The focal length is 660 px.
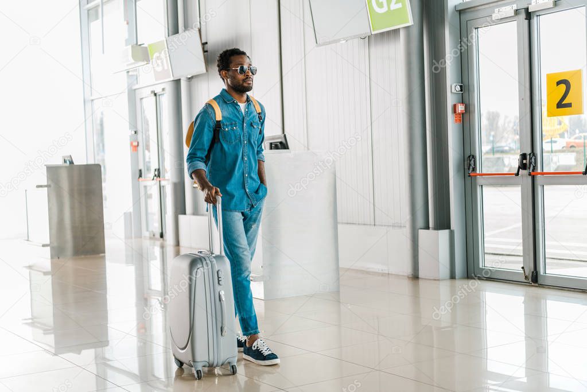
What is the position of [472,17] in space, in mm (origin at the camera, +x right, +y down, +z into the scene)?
(1568, -1563, 5773)

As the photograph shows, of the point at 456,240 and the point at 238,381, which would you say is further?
the point at 456,240

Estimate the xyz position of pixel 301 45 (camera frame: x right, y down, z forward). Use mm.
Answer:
(91, -1708, 7488)

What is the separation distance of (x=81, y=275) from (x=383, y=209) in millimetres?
3217

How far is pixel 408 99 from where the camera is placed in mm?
5984

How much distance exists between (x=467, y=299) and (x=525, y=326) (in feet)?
3.20

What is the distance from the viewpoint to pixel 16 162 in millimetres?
12734

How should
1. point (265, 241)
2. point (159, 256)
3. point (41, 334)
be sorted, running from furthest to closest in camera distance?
1. point (159, 256)
2. point (265, 241)
3. point (41, 334)

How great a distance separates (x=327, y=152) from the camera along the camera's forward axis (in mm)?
5188

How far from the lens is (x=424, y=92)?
600 centimetres

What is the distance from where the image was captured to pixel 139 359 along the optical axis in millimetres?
3455

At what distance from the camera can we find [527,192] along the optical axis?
5387 mm

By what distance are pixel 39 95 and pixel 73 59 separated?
103 cm

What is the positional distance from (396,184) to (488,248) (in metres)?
1.08

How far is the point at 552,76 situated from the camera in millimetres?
5195

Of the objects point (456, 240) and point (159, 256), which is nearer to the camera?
point (456, 240)

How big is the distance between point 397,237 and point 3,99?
9.10 m

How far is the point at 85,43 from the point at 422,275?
9.58m

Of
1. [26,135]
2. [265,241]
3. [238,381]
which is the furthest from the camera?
[26,135]

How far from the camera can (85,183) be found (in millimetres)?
8812

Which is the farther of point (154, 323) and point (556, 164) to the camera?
point (556, 164)

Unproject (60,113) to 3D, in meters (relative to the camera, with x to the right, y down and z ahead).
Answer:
(-4.56, -1.62, 12.91)

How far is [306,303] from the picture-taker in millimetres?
4902
